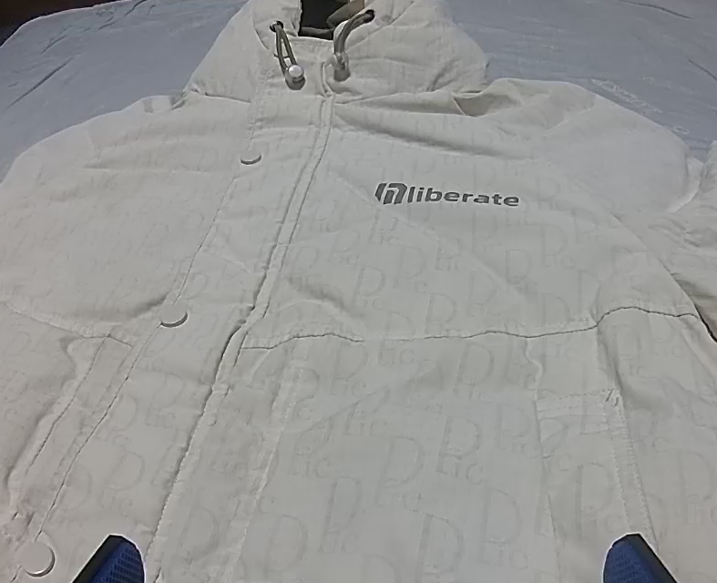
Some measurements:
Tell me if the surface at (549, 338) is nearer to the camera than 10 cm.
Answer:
no
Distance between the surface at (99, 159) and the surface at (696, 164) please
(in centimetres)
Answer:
44.9 cm
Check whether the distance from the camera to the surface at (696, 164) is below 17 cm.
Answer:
no
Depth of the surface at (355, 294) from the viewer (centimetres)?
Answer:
28.0 cm
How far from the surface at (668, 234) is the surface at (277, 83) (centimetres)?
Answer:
31.7 cm
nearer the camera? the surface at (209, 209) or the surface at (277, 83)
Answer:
the surface at (209, 209)
